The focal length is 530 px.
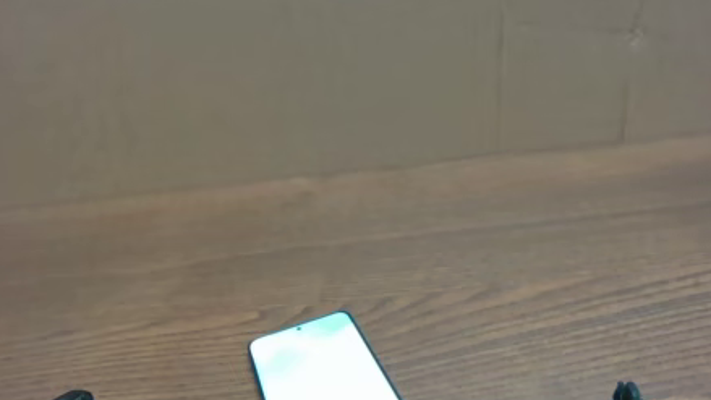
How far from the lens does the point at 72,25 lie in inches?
22.03

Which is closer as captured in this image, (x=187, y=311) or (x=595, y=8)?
(x=187, y=311)

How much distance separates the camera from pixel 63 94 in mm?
588

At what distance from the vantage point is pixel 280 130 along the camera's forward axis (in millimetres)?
609

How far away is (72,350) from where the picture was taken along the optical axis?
385 millimetres

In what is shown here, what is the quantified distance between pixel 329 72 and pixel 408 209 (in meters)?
0.179

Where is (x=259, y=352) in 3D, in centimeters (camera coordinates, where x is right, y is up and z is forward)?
(-6.4, -10.2, 34.7)

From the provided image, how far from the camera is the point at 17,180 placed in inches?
24.68

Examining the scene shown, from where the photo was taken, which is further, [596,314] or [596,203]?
[596,203]

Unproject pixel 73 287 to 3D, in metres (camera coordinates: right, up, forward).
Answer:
(-0.252, -0.078, 0.465)

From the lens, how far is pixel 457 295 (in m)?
0.394

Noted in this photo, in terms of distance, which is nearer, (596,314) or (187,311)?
(596,314)

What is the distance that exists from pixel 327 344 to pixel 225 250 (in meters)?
0.188

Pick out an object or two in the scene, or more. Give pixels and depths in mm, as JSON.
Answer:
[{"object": "brown cardboard wall", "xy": [324, 54], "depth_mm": 578}]

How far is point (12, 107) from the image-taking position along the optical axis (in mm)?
592

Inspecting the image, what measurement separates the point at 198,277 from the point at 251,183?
0.193 metres

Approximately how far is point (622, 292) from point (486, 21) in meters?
0.324

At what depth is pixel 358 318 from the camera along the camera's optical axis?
1.255ft
